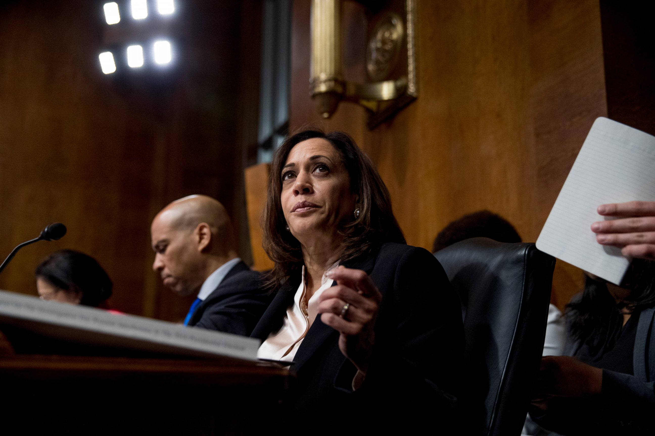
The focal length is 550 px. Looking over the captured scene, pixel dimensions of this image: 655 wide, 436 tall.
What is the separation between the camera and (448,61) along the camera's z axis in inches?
102

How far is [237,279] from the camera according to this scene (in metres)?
2.23

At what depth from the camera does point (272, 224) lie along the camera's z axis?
1756mm

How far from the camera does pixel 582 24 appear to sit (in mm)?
1849

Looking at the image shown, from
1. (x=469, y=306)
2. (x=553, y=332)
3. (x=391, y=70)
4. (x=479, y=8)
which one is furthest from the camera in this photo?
(x=391, y=70)

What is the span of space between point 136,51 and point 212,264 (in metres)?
1.96

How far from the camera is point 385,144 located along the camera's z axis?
10.1ft

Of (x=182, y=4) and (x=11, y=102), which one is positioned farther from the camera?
(x=182, y=4)

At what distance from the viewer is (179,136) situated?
6109mm

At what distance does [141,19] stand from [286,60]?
211 cm

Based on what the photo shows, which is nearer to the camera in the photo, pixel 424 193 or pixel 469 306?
pixel 469 306

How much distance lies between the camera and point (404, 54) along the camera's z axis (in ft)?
9.49

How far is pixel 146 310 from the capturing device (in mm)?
5719

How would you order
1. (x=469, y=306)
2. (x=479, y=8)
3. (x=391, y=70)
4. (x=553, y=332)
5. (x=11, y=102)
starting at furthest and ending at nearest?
1. (x=11, y=102)
2. (x=391, y=70)
3. (x=479, y=8)
4. (x=553, y=332)
5. (x=469, y=306)

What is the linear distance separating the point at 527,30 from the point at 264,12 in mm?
4375

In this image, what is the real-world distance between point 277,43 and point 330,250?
455cm

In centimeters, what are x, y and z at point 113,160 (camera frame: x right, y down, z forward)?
(-226, -61, 577)

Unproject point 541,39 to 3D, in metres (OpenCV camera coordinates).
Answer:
(0.80, -0.67, 2.04)

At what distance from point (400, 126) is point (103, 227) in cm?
381

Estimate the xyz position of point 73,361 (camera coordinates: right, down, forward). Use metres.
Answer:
(-0.31, 0.17, 0.66)

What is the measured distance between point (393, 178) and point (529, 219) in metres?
1.05

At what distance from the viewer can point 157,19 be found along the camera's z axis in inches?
169

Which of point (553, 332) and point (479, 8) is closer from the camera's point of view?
point (553, 332)
